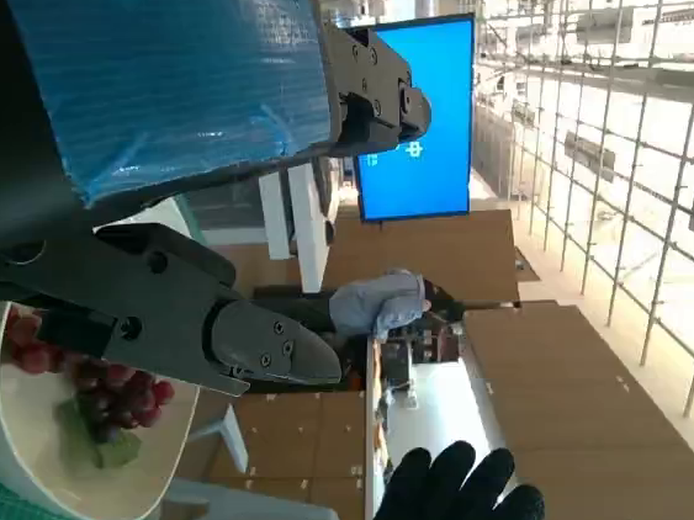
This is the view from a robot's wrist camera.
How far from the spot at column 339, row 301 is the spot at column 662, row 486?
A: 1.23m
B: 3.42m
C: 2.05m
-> C: 2.05m
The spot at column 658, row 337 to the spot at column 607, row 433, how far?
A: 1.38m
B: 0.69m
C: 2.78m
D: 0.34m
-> A: 1.38m
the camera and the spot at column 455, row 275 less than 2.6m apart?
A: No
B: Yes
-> A: No
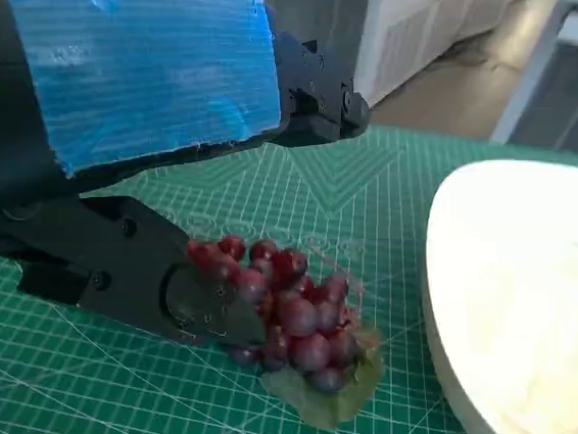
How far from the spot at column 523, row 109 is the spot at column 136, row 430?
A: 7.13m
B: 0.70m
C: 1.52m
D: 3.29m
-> C: 1.52m
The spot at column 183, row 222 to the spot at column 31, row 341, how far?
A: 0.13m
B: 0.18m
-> A: 0.13m
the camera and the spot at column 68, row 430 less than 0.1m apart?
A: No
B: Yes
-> A: No
